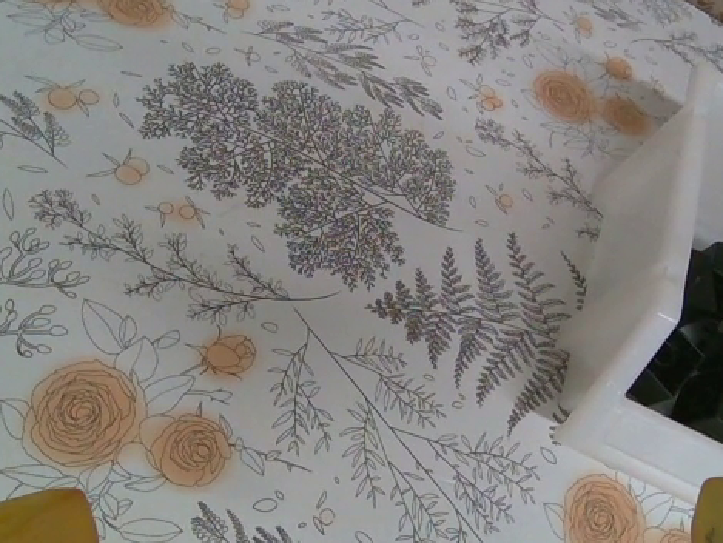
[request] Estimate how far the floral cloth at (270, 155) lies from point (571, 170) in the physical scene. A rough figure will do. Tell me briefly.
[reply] I get 7 inches.
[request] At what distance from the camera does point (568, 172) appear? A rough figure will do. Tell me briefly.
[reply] Approximately 13 inches.
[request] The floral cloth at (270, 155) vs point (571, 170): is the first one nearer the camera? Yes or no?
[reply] Yes
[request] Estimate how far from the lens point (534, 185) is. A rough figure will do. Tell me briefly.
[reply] Looks like 13 inches.
